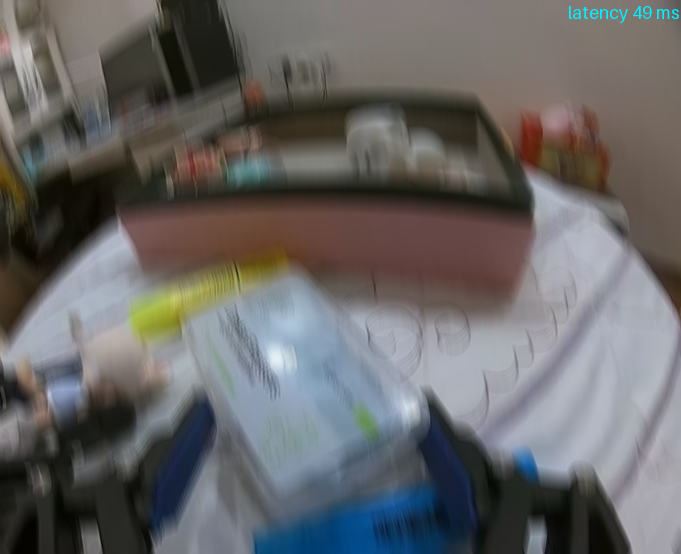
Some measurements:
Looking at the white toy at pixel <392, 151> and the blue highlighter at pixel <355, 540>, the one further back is the white toy.
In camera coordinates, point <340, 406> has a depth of 92 mm.
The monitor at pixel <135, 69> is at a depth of 1091 mm.
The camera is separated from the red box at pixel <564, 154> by 854 mm.
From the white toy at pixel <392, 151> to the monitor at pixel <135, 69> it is 1636 mm.
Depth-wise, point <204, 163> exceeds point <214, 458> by 85 mm.
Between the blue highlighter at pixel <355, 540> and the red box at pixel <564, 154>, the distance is 1210 mm.
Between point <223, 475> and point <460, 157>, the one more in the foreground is point <223, 475>.
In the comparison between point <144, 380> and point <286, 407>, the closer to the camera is point <286, 407>.
